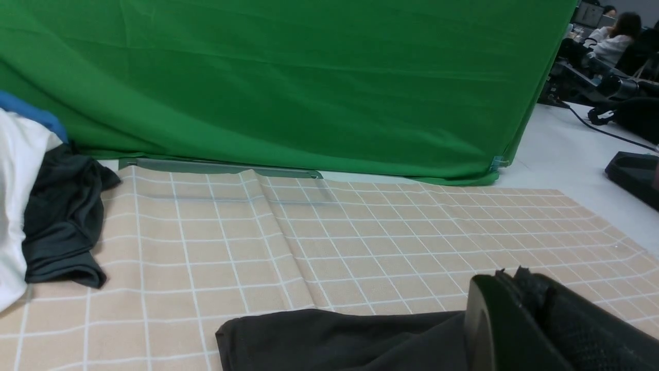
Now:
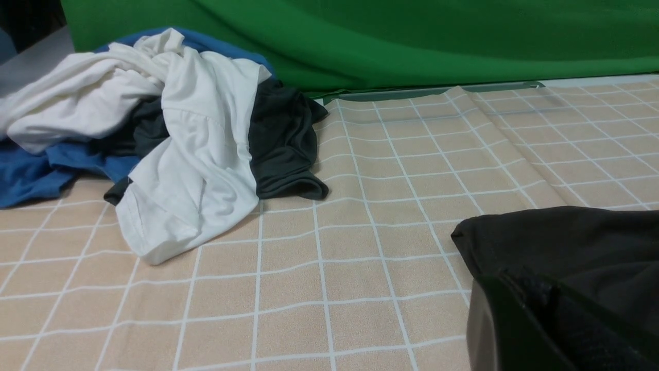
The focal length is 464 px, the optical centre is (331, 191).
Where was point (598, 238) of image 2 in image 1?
[328, 339]
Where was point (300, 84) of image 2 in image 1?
[96, 143]
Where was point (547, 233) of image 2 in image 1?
[292, 334]
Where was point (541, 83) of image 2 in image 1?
[320, 174]
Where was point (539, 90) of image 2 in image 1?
[317, 181]
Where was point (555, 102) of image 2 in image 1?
[326, 196]
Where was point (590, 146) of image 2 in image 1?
[344, 243]
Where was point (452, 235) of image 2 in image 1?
[216, 333]
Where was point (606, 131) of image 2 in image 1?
[358, 230]
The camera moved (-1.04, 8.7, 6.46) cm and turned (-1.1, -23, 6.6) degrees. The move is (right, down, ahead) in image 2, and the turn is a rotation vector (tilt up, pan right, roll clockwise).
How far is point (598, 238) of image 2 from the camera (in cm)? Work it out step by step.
Match in image 1: (328, 339)
Lens distortion: small
Corrected for the turn = (328, 339) rotated by (1.1, 23, -6.6) degrees = (542, 330)
Shift in y = 330 - 238 = 92 px
Pixels from centre = 330 - 191 = 139 px
Depth = (focal length · move down - pixels from centre · move ahead) / shift = (464 · 8.7 - 139 · 6.46) / 92 = (4036.8 - 897.94) / 92 = 3138.86 / 92 = 34.1 cm
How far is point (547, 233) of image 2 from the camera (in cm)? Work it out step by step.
Match in image 1: (292, 334)
Lens distortion: small
Corrected for the turn = (292, 334) rotated by (1.1, 23, -6.6) degrees = (500, 324)
Shift in y = 324 - 233 = 91 px
Pixels from centre = 324 - 191 = 133 px
Depth = (focal length · move down - pixels from centre · move ahead) / shift = (464 · 8.7 - 133 · 6.46) / 91 = (4036.8 - 859.18) / 91 = 3177.62 / 91 = 34.9 cm
